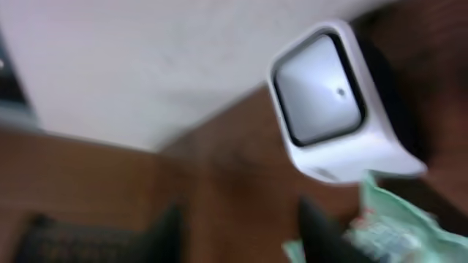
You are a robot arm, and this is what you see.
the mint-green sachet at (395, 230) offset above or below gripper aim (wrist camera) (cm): down by 6
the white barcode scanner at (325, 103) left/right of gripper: right
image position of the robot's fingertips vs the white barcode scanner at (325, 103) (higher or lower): lower
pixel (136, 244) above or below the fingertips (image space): below
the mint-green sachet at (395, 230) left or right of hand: right
